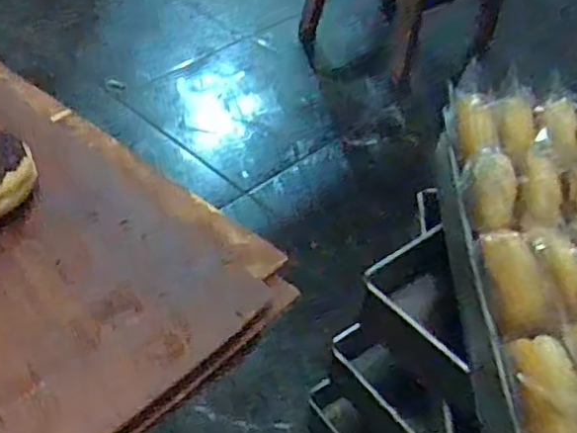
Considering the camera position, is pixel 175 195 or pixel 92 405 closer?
pixel 92 405

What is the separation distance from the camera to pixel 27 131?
50.3cm

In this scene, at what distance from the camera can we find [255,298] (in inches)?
16.14

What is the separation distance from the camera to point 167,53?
156.3cm

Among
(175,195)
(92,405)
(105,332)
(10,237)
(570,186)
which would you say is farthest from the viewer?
(570,186)

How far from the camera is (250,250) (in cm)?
44.1

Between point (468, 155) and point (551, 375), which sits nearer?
point (551, 375)

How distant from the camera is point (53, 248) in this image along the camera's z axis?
0.414 metres

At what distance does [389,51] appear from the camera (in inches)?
62.04

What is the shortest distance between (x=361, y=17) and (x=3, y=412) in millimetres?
1459

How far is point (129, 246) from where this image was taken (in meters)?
0.426

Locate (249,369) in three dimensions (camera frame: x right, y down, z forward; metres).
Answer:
(-0.055, 0.207, 0.818)

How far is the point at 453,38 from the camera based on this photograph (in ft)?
5.129

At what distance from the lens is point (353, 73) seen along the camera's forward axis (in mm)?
1535

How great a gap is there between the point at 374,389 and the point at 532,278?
23.5cm

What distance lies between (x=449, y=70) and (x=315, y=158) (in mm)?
541

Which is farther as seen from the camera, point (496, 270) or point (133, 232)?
point (496, 270)

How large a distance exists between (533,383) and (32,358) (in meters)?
0.316

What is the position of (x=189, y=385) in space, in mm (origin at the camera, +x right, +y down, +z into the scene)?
(-60, 102, 359)

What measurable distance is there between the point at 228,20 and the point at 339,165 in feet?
2.246

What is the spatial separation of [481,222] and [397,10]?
1190mm

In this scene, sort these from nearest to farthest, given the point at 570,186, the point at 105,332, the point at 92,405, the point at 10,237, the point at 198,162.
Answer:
the point at 92,405 → the point at 105,332 → the point at 10,237 → the point at 570,186 → the point at 198,162

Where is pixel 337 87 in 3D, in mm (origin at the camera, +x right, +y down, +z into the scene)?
(102, -302, 1526)
